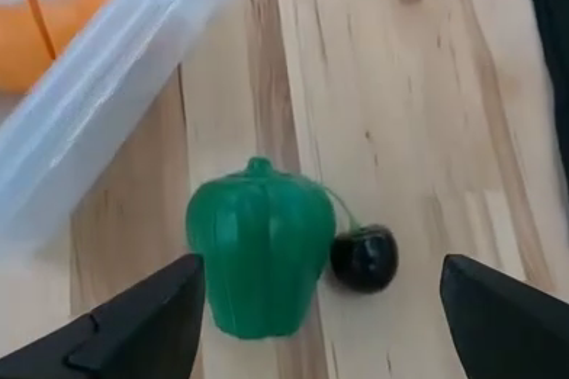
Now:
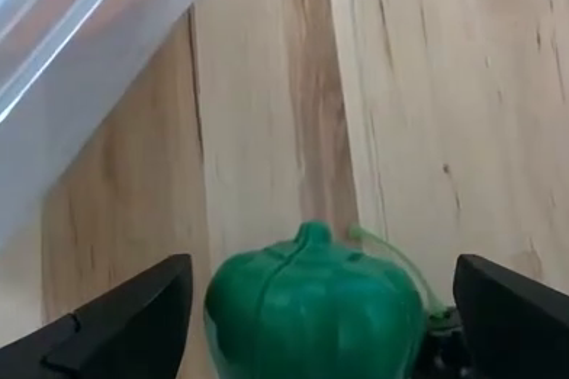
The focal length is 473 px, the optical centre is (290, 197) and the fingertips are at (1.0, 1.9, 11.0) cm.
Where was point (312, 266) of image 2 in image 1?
[254, 176]
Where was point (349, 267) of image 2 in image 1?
[279, 178]
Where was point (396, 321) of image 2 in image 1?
[311, 213]
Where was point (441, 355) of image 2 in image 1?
[355, 255]
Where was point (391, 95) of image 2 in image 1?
[325, 81]
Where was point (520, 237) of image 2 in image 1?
[425, 185]
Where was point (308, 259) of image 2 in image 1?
[251, 173]
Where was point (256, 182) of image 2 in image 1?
[225, 148]
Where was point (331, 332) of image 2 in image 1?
[265, 220]
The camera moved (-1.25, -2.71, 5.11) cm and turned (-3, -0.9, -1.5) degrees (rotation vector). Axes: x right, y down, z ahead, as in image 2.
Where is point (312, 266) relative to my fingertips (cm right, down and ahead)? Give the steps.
In image 1: (254, 176)
Lens distortion: small
With the camera's turn undone = (254, 176) rotated by (3, 0.9, 1.5) degrees = (262, 150)
Shift in y = 150 − 266 = -116 px
Pixels from centre = 150 − 197 = -47 px
Depth = (focal length × move down − pixels from centre × move ahead) / shift = (473 × (-2.71) − (-47) × 5.11) / (-116) = (-1281.83 − (-240.17)) / (-116) = -1041.66 / (-116) = 9.0 cm
Right of the camera = (x − centre x) × depth / focal length = (312 − 290) × 9.0 / 473 = 0.4 cm
Down from the camera = (y − centre y) × depth / focal length = (266 − 197) × 9.0 / 473 = 1.3 cm
From the fingertips = (right, down, depth) − fingertips = (0.4, 1.3, 9.0) − (1.0, 1.9, 11.0) = (-0.6, -0.6, -2.0) cm
Between the fingers? maybe
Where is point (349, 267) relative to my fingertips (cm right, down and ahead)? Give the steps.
In image 1: (279, 178)
Lens distortion: small
With the camera's turn undone = (279, 178) rotated by (3, 0.9, 1.5) degrees = (287, 153)
Shift in y = 153 − 267 = -114 px
Pixels from centre = 153 − 197 = -44 px
Depth = (focal length × move down − pixels from centre × move ahead) / shift = (473 × (-2.71) − (-44) × 5.11) / (-114) = (-1281.83 − (-224.84)) / (-114) = -1056.99 / (-114) = 9.3 cm
Right of the camera = (x − centre x) × depth / focal length = (349 − 290) × 9.3 / 473 = 1.2 cm
Down from the camera = (y − centre y) × depth / focal length = (267 − 197) × 9.3 / 473 = 1.4 cm
From the fingertips = (right, down, depth) − fingertips = (1.2, 1.4, 9.3) − (1.0, 1.9, 11.0) = (0.2, -0.5, -1.7) cm
Between the fingers? maybe
